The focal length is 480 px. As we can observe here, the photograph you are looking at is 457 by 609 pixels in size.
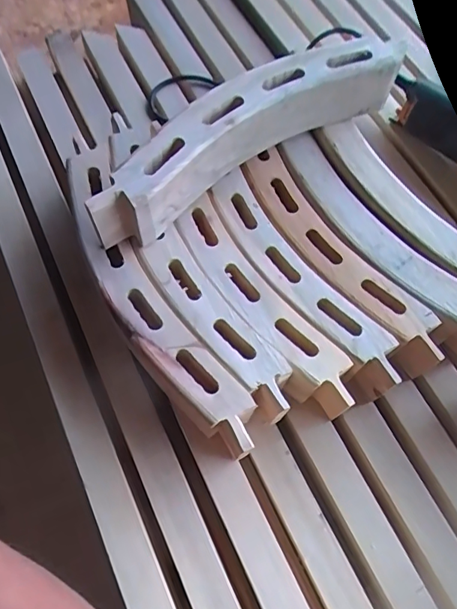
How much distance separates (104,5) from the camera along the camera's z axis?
1887mm

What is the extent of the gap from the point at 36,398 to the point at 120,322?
554 millimetres

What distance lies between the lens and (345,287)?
1.403ft

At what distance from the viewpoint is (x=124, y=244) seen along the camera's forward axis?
432mm

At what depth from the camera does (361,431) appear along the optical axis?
44.4cm

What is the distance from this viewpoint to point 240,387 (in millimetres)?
378

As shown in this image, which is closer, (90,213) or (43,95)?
(90,213)

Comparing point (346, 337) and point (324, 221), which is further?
point (324, 221)

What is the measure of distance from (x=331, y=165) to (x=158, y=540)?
0.39 meters

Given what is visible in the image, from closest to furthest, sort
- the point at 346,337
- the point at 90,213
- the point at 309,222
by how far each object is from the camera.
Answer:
the point at 90,213, the point at 346,337, the point at 309,222

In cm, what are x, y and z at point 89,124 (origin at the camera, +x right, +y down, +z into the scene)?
(-18.7, -24.1, 64.3)

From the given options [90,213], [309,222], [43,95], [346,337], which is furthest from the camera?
[43,95]

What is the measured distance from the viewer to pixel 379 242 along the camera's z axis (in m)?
0.45

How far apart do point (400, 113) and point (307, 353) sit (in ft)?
1.07

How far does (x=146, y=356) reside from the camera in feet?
1.28

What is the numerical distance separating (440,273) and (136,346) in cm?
28.0

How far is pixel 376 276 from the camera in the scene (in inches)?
17.10

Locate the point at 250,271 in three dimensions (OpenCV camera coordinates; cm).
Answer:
(2.0, -3.0, 43.6)

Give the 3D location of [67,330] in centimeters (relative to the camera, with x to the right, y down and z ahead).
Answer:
(-15.6, 2.5, 46.4)

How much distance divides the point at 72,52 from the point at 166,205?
1.132 feet

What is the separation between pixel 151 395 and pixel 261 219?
0.638 ft

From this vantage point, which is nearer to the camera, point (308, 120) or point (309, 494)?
point (309, 494)

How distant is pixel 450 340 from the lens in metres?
0.46
